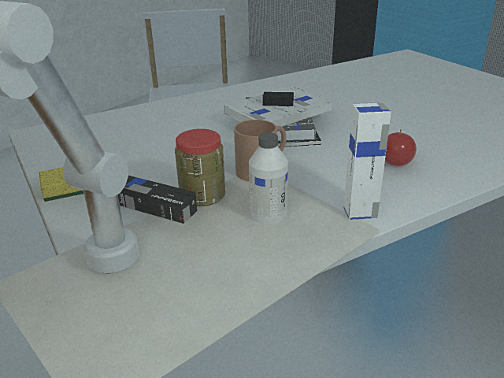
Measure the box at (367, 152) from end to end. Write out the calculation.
Real size ≈ 18.9 cm
Edge pixels: (362, 218), (372, 103)
Size in pixels = √((372 − 362)² + (218 − 103)²) = 115 px
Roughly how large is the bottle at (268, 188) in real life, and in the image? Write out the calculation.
Real size ≈ 14.8 cm
Edge pixels: (268, 132), (268, 224)
Size in pixels = 224 − 132 = 92 px
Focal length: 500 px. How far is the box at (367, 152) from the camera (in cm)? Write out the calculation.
Distance = focal length × real size / size in pixels = 500 × 18.9 / 115 = 82.2 cm
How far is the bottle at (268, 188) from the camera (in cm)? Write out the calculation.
Distance = focal length × real size / size in pixels = 500 × 14.8 / 92 = 80.4 cm
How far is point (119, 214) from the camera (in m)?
0.70
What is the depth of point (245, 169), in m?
0.93
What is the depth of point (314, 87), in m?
1.38
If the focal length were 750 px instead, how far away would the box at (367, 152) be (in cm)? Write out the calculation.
Distance = focal length × real size / size in pixels = 750 × 18.9 / 115 = 123.3 cm
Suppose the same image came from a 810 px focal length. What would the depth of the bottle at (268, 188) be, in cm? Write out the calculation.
Distance = focal length × real size / size in pixels = 810 × 14.8 / 92 = 130.3 cm
